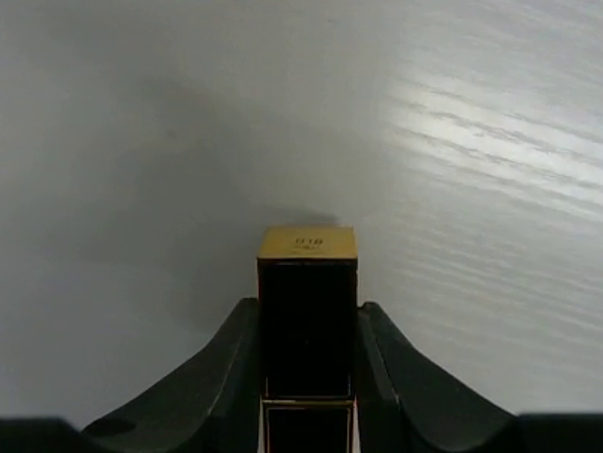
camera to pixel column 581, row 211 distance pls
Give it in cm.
Depth: 15.4 cm.
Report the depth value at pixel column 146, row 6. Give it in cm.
I'd say 15.1 cm.
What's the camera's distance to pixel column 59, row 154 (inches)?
Approximately 6.3 in.
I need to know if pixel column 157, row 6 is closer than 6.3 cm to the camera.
no
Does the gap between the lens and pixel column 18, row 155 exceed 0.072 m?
yes
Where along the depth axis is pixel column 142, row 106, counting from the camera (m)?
I'd estimate 0.156 m.
